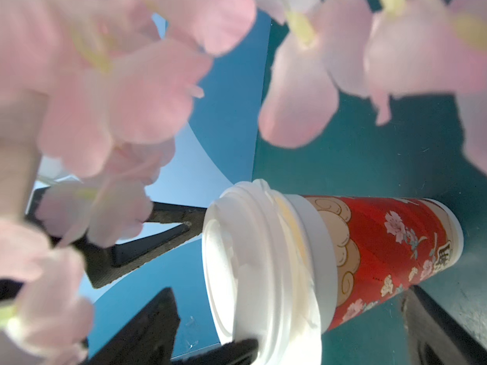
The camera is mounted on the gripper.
Q: After mirroring the image top-to-bottom, is the red cup at (387, 253) on the left or right side?
A: right
Q: With columns numbered from the left edge, is the column shift that would bring the red cup at (387, 253) to the centre positive or negative?
A: negative
